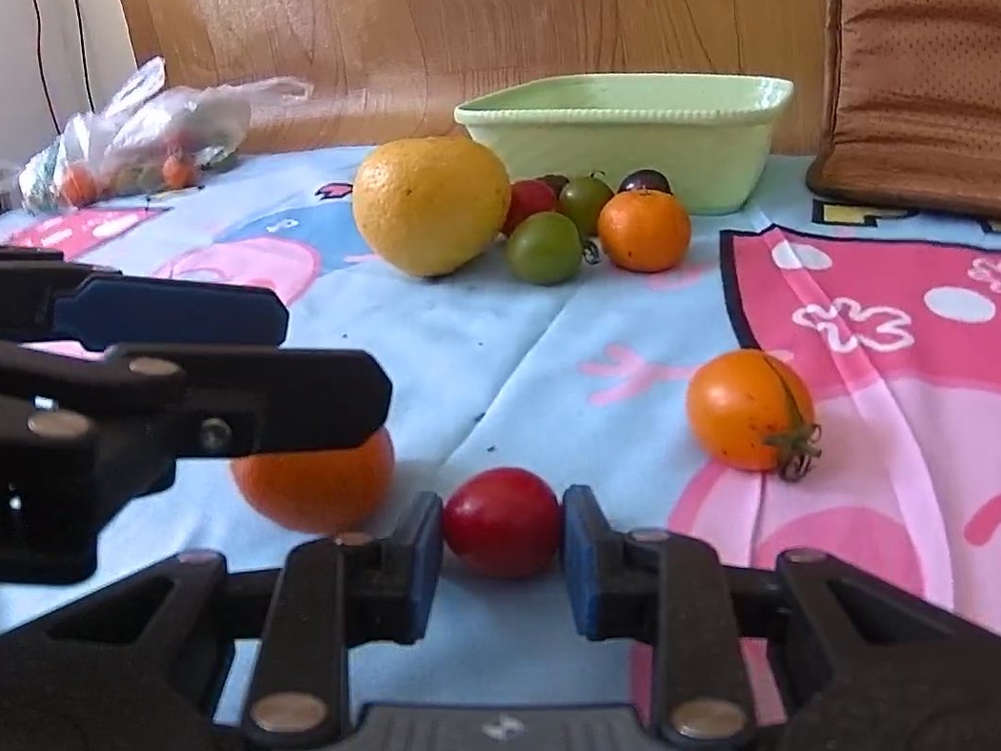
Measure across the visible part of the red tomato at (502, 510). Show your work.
True size ≈ 2.2 cm
Endpoints: (502, 468), (502, 578)
Size in pixels = 578 - 468 = 110 px
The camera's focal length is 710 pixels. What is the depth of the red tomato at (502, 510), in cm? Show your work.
Distance from the camera = focal length × true size / size in pixels = 710 × 2.2 / 110 = 14.2 cm
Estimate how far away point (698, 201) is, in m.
0.326
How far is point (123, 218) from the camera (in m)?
0.495
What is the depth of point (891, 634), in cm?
6.9
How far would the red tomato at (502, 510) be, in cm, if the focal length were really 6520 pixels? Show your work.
Distance from the camera = focal length × true size / size in pixels = 6520 × 2.2 / 110 = 130.4 cm
